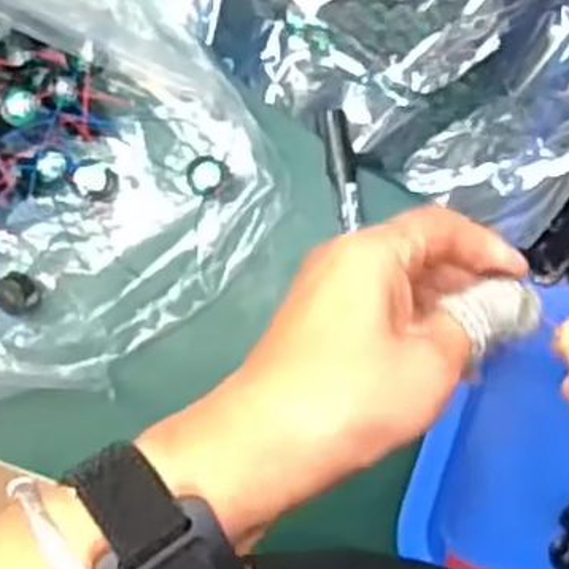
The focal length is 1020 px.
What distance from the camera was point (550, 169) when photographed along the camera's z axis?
0.477m

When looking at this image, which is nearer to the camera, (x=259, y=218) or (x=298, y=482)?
(x=298, y=482)

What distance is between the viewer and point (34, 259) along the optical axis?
0.559m

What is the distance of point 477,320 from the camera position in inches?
14.03

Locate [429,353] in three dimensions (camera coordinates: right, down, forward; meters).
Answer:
(0.047, 0.022, 0.332)

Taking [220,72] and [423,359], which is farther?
[220,72]

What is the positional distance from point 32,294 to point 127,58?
5.24 inches

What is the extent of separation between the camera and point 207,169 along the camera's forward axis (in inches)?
21.28

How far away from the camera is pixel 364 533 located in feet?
1.696

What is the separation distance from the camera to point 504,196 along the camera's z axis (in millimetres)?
487

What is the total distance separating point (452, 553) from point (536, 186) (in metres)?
0.197

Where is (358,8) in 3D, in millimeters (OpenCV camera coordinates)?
(39, -148, 540)

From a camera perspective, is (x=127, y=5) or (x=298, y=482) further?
(x=127, y=5)

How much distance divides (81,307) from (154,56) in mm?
137

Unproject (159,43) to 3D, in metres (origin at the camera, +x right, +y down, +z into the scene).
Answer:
(-0.065, -0.127, 0.540)

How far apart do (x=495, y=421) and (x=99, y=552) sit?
291 millimetres

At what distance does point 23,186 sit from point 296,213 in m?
0.141

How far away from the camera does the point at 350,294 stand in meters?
0.329

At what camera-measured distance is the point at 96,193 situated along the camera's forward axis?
0.559m

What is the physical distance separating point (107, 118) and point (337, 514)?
24.1 centimetres

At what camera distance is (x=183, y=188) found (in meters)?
0.553
